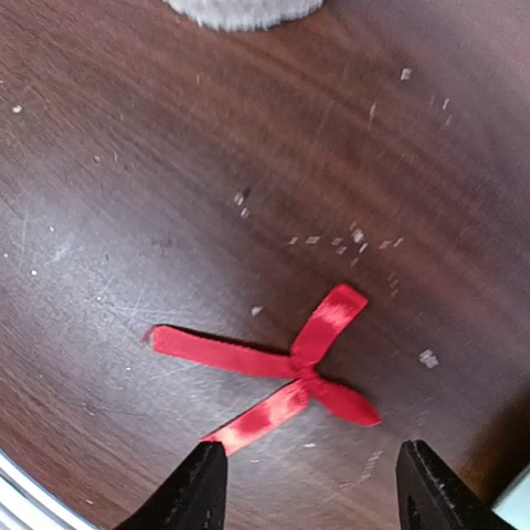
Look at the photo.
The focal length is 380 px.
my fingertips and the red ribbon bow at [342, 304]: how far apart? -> 6.9 cm
